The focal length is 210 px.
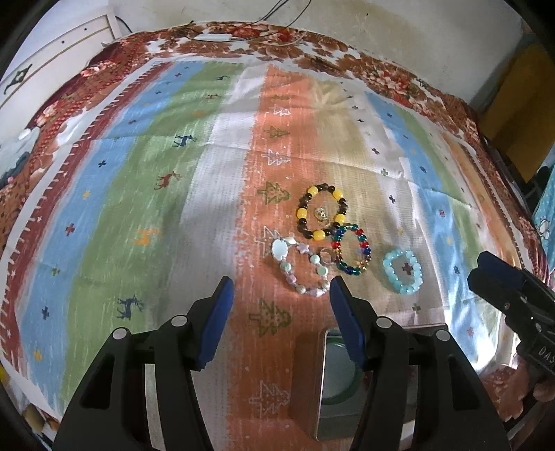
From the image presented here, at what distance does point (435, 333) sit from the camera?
0.061 meters

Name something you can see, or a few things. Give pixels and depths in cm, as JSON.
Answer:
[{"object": "striped bedspread", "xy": [139, 208], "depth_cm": 21.5}]

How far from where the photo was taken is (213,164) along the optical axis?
0.271 meters

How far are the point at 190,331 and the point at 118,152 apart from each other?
0.326m

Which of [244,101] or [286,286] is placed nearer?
[286,286]

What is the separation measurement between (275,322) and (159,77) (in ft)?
1.979

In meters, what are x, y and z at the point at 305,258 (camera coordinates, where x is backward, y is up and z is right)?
(-0.233, -0.033, 0.026)

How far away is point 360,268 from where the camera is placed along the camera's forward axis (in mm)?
238

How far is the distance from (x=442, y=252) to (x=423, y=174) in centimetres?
18.5

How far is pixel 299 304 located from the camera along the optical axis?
20.8 centimetres

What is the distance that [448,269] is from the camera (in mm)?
276

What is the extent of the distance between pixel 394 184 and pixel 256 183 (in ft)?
0.792

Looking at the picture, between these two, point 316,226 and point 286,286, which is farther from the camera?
point 316,226

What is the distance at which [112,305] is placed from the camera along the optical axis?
154mm

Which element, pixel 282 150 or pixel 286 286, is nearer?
pixel 286 286

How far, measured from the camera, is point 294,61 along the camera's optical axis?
0.553 metres

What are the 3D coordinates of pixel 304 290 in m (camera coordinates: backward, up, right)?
(-0.213, -0.064, 0.024)

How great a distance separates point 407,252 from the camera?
0.883 feet
